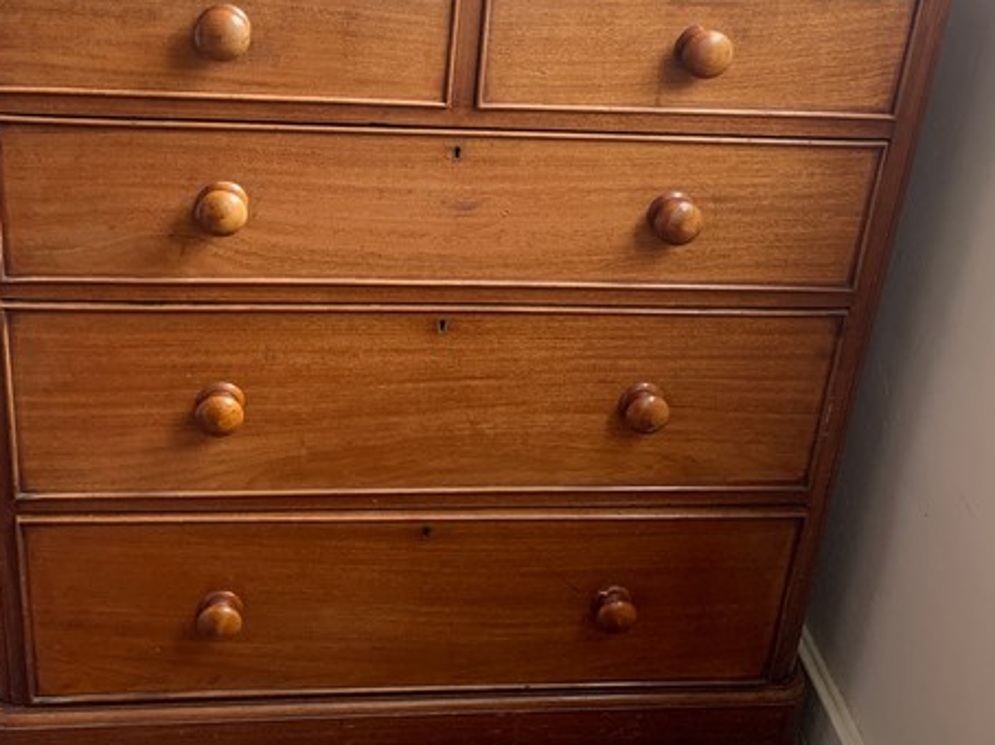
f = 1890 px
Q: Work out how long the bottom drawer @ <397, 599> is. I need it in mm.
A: 928 millimetres
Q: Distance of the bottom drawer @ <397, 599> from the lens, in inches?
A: 91.1 inches
